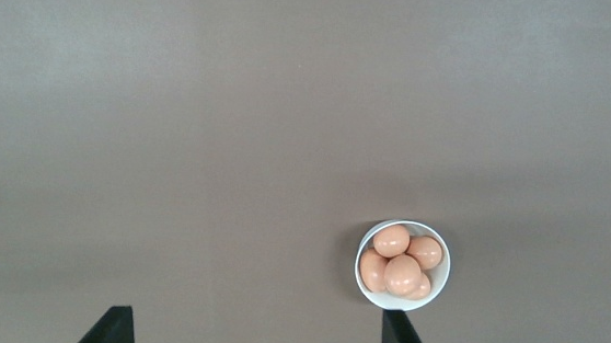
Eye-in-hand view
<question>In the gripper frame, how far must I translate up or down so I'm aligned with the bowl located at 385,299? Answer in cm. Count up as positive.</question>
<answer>-15.4</answer>
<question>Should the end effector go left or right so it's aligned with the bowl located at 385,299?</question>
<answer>right</answer>
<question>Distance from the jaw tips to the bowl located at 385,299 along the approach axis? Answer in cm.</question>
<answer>35.4</answer>
